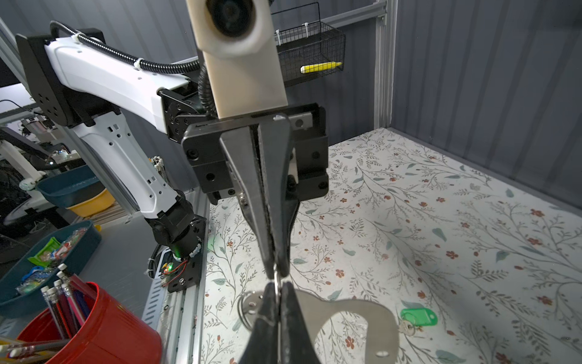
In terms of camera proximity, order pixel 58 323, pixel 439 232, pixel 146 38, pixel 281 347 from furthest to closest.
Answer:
pixel 146 38, pixel 439 232, pixel 58 323, pixel 281 347

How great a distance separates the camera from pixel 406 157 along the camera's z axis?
0.626 metres

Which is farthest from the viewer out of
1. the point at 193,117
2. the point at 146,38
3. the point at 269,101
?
the point at 146,38

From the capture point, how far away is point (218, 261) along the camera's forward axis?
482 mm

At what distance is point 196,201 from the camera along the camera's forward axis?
712 millimetres

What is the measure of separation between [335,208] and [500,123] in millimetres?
423

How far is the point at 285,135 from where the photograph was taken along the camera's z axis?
123 millimetres

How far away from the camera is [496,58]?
0.449m

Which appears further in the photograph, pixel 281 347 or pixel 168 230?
pixel 168 230

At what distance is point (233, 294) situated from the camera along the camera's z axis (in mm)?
409

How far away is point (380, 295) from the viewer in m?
0.344

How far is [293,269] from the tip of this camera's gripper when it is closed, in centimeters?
35.0

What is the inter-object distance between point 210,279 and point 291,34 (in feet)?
2.185

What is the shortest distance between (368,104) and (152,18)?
0.759m

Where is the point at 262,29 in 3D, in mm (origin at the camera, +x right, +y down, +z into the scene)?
(-8, -66, 99)

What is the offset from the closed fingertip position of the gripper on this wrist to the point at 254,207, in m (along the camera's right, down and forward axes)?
(-0.011, -0.037, 0.003)

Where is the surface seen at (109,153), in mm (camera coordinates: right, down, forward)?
(-308, -39, 370)

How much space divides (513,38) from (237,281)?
0.729 meters

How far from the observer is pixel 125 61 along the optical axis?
278 mm

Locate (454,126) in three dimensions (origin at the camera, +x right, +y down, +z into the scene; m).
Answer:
(0.500, -0.134, 0.584)

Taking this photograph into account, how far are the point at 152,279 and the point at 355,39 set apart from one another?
90.2 centimetres

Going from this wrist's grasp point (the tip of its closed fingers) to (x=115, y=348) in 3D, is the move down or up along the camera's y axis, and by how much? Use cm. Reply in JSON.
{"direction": "down", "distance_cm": 17.1}

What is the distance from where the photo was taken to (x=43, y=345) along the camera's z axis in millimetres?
251

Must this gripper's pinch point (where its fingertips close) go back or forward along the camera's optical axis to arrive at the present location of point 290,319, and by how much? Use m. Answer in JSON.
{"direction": "back", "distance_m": 0.024}

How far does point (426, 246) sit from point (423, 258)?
0.027m

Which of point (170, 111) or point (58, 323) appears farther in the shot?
point (58, 323)
